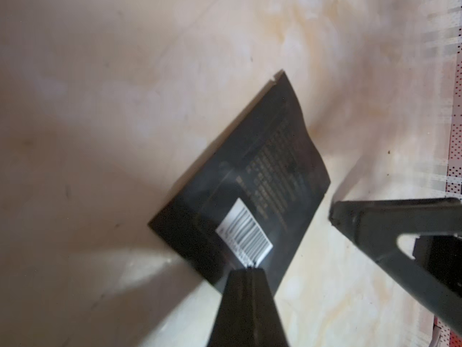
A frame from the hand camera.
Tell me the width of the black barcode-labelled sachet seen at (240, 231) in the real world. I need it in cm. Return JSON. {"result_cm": 1.7}
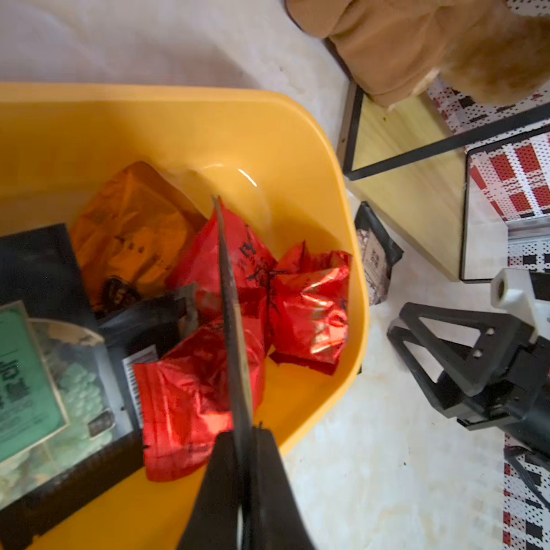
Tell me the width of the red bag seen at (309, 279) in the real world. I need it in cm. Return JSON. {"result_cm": 4.5}
